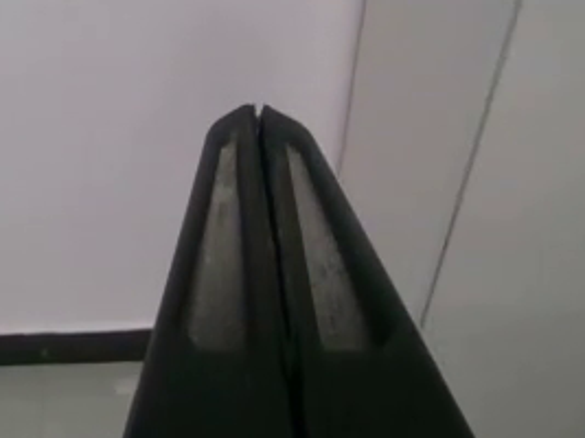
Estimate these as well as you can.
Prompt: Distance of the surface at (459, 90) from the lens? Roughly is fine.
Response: 420 millimetres

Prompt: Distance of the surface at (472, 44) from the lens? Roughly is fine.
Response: 397 millimetres

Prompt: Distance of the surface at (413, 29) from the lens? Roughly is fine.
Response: 486 millimetres

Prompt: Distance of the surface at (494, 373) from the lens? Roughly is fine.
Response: 595 millimetres

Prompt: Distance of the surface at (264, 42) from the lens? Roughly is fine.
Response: 610 millimetres

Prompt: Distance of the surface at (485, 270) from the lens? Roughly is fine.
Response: 489 millimetres

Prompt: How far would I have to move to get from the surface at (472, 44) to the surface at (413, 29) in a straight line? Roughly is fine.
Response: 96 millimetres

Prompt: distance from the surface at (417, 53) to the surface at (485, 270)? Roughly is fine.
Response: 149 millimetres

